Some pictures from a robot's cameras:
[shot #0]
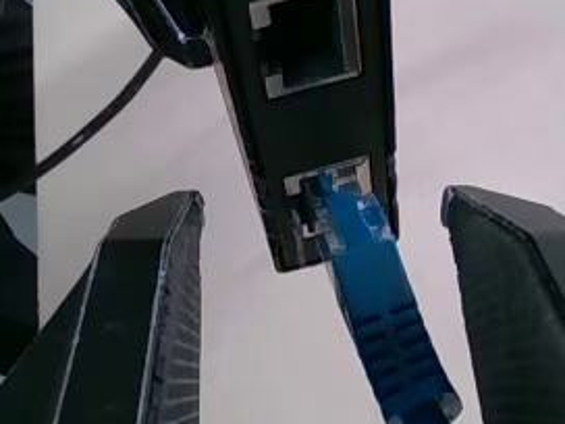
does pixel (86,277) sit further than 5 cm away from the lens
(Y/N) Y
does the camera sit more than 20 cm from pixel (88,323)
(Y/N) N
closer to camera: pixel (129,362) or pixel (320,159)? pixel (129,362)
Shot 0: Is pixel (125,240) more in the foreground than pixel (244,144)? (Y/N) Y
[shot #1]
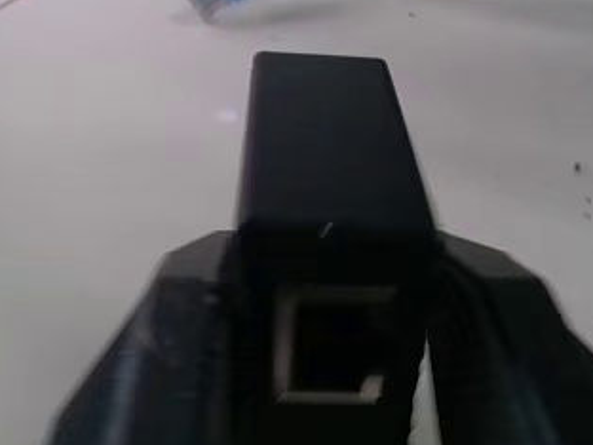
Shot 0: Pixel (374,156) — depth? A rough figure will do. 11 cm
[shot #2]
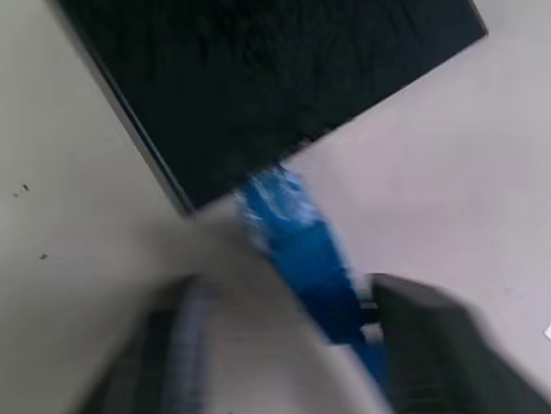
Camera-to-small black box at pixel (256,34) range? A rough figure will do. 9 cm
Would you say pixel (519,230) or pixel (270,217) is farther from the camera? pixel (519,230)
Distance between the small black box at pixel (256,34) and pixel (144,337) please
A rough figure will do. 5 cm
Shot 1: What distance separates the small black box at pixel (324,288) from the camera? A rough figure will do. 8 cm
